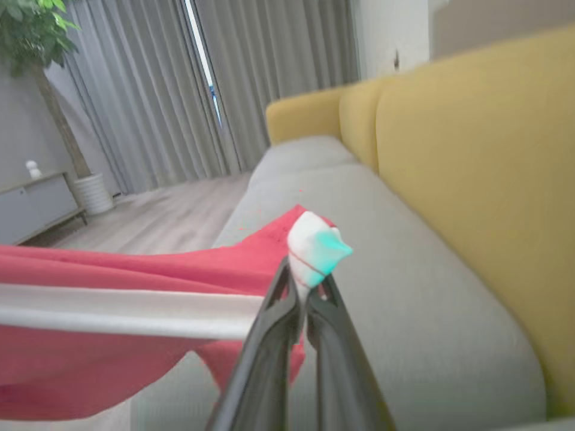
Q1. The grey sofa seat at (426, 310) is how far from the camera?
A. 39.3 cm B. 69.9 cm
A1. A

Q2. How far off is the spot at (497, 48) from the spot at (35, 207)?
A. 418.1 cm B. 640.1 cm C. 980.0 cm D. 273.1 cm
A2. D

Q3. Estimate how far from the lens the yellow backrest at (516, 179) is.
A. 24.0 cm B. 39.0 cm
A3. B

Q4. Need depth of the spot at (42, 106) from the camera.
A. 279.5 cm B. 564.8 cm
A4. A

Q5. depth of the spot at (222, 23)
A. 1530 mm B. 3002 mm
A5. B

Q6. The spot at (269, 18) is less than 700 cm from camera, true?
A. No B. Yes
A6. B

